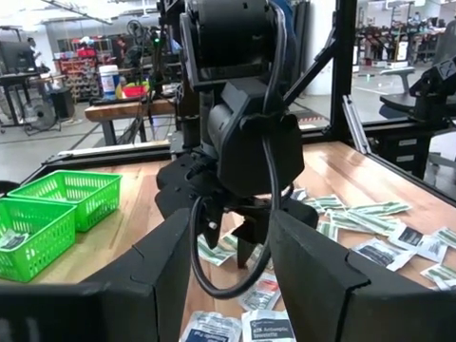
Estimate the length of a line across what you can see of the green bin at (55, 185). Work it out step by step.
Actual size ~ 17.1 cm
Edge pixels: (8, 196), (117, 204)
Size in the image = sqrt((117 - 8)**2 + (204 - 196)**2) = 109 px
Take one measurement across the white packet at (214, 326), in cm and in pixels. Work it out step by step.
Actual size ~ 5.3 cm
Edge pixels: (186, 326), (241, 326)
Size in the image = 241 - 186 = 55 px
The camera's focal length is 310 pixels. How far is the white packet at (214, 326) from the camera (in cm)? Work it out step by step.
Distance from the camera = focal length * actual size / size in the image = 310 * 5.3 / 55 = 29.9 cm
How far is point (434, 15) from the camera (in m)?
4.023
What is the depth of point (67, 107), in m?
4.774
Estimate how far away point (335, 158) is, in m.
0.670
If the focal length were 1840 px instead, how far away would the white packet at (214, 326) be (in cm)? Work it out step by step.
Distance from the camera = focal length * actual size / size in the image = 1840 * 5.3 / 55 = 177.3 cm
